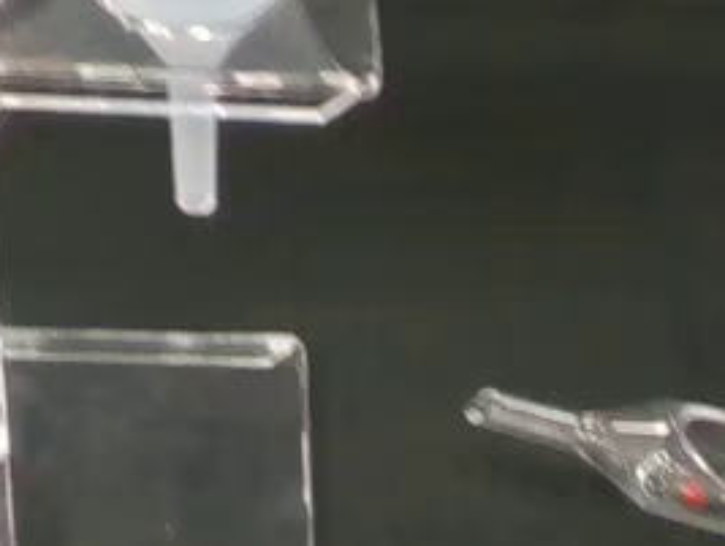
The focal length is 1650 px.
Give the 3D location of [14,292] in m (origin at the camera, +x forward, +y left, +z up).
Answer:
(0.549, 0.115, -0.006)

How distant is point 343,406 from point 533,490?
66mm

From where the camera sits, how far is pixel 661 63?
0.668 metres

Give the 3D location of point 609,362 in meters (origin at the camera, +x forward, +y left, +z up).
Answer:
(0.556, -0.082, -0.030)

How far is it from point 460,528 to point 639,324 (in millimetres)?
110

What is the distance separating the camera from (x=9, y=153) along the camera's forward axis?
594 millimetres

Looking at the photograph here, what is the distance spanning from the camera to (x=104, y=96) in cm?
34.9

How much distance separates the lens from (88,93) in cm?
34.8

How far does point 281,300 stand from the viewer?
0.559 m

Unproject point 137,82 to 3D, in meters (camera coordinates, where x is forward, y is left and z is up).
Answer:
(0.348, 0.047, 0.040)

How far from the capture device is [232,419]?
20.44 inches

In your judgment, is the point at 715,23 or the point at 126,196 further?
the point at 715,23

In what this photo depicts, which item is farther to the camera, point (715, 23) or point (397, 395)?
point (715, 23)

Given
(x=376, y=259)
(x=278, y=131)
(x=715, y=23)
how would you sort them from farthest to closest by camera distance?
(x=715, y=23)
(x=278, y=131)
(x=376, y=259)

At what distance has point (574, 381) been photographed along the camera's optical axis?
54.7cm

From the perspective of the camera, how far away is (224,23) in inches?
13.92

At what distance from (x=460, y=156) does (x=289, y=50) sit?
0.267 meters

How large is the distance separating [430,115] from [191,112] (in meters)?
0.288

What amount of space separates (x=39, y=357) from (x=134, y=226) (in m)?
0.069

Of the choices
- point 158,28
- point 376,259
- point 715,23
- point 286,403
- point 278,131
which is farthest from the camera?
point 715,23

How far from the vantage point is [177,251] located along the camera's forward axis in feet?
1.870

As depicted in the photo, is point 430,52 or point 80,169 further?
point 430,52
